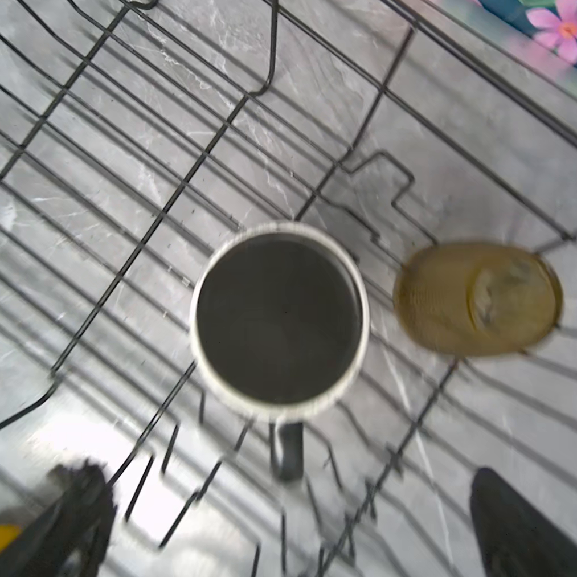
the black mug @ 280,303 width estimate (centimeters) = 8
